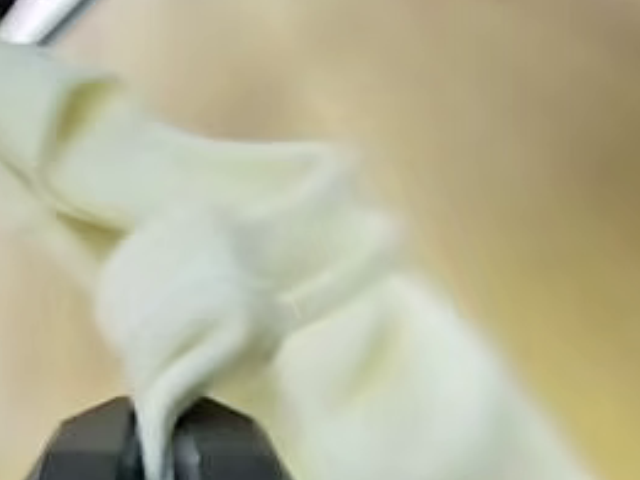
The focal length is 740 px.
How much larger is the depth of point <248, 309> than that of point <219, 444>?

0.9in

Is distance camera to point <545, 439> smaller than 2.6in?

no

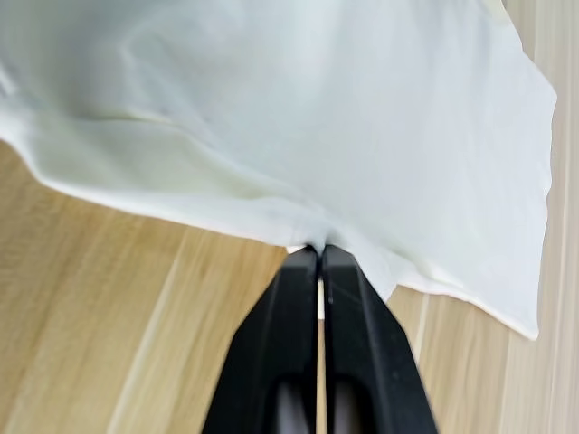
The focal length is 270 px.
Is distance camera to point <180, 109> smaller than 3in?

no

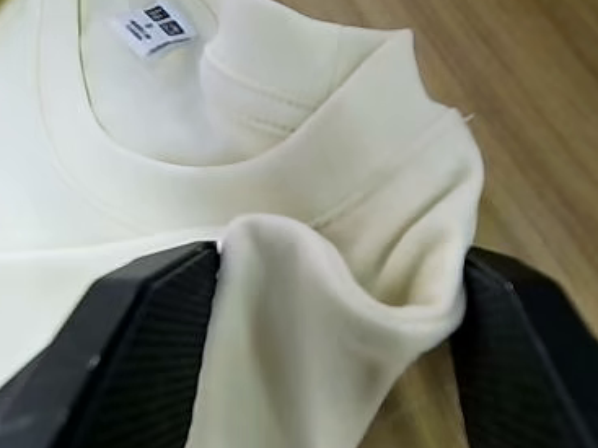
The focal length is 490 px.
Is distance camera to point <328, 139> smaller than 6.1in?

yes

